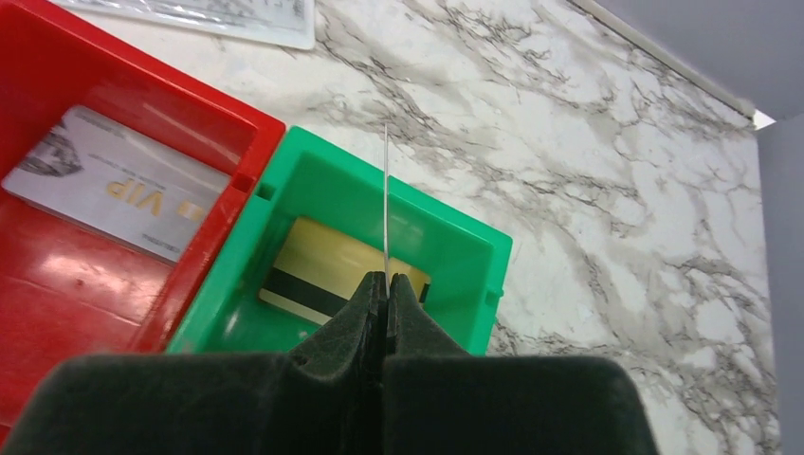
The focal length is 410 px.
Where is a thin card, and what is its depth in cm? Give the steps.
Pixel: (99, 174)
Endpoints: (93, 228), (138, 133)
Span in pixels = sqrt((138 - 93)^2 + (228 - 133)^2) = 105 px
True span ≈ 5.4 cm
Depth = focal length * true span / span in pixels = 410 * 5.4 / 105 = 21.1 cm
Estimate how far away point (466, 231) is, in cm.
20.2
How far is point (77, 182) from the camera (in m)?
0.198
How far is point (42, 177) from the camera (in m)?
0.193
